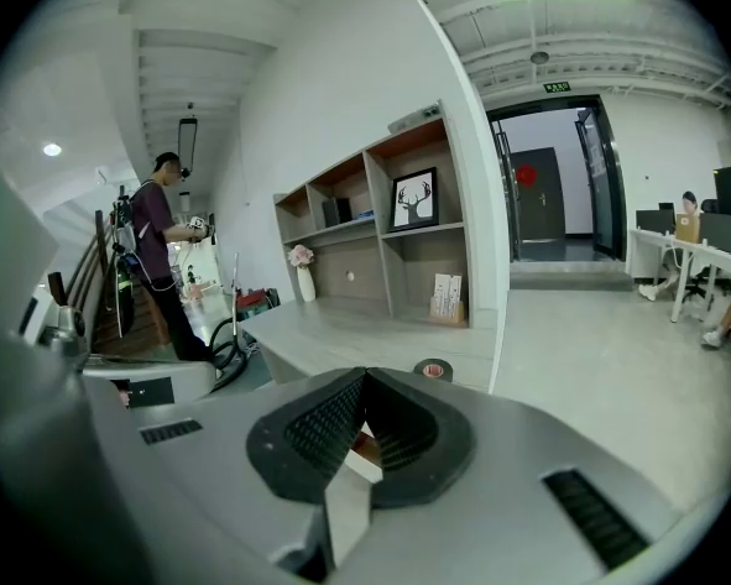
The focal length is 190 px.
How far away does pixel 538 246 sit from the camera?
241.6cm

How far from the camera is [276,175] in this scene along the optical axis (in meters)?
1.062

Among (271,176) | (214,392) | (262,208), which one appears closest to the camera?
(214,392)

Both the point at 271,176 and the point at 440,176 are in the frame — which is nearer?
the point at 440,176

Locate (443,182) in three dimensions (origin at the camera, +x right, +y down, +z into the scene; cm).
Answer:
(23.7, -33.0, 48.6)

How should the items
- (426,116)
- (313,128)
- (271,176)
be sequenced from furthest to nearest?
1. (271,176)
2. (313,128)
3. (426,116)

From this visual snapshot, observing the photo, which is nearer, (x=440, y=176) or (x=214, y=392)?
(x=440, y=176)

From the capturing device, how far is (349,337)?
556mm

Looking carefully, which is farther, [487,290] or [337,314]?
[337,314]

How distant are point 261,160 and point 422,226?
1457mm

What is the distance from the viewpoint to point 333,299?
930 millimetres

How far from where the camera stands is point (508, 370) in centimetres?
105.9

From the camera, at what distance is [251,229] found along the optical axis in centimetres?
164.0

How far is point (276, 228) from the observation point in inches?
50.23

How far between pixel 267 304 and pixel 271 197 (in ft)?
3.082

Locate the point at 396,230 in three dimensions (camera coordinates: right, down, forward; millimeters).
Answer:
(93, -185, 538)

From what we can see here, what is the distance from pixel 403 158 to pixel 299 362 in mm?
700

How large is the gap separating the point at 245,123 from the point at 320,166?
57.26 inches

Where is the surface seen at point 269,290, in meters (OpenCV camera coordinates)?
(-0.955, -0.015, 1.735)

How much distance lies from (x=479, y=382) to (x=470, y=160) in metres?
0.555

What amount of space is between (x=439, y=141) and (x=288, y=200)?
745 millimetres

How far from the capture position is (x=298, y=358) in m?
0.483

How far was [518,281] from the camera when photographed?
2.222m
